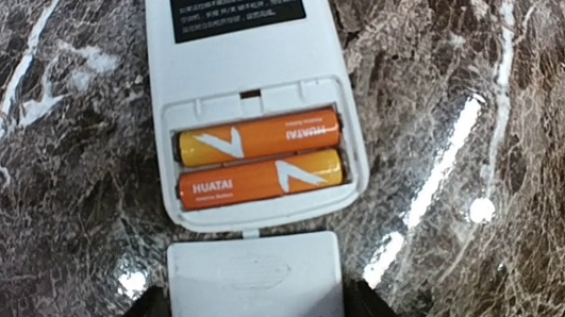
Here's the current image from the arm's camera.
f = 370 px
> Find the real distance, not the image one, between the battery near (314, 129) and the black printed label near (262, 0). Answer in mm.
38 mm.
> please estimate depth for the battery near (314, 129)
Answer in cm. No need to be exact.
9 cm.
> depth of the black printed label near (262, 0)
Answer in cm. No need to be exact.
10 cm.
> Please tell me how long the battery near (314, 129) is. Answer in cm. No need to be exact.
4 cm.
